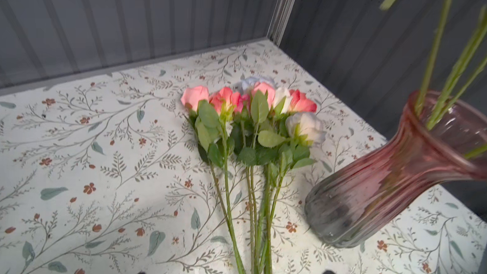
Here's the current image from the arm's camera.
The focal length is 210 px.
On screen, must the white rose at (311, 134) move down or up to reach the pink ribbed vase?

Down.

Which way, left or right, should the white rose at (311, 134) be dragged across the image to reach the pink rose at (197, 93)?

Left.

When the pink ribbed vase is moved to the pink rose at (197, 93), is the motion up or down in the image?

Up.

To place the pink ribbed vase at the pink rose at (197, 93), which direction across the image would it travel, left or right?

Left.

